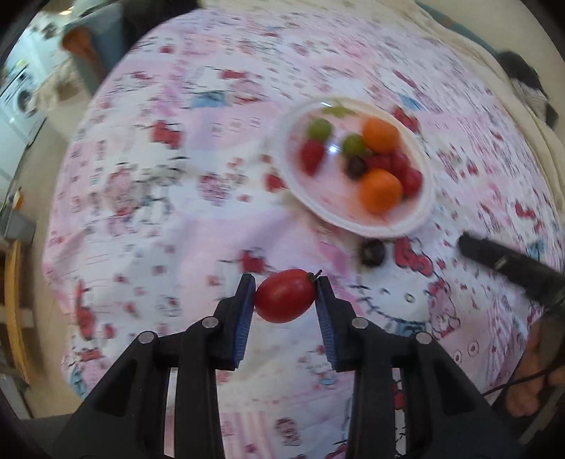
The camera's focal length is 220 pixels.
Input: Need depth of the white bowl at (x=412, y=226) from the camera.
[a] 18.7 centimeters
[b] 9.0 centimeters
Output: [a] 18.7 centimeters
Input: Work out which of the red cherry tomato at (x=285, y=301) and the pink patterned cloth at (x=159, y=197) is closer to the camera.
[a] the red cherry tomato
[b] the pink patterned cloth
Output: [a] the red cherry tomato
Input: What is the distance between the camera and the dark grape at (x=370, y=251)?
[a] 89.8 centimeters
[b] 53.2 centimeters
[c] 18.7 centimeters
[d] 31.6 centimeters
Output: [c] 18.7 centimeters
